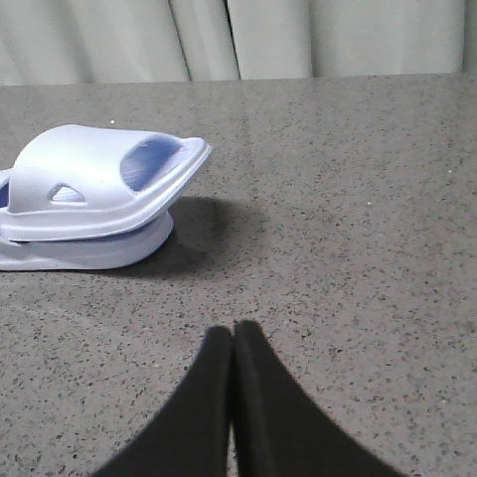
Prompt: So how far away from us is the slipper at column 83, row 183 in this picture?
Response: Roughly 31.5cm from the viewpoint.

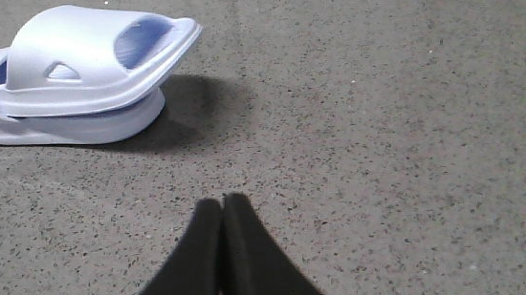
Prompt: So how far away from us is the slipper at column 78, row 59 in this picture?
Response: Roughly 31.5cm from the viewpoint.

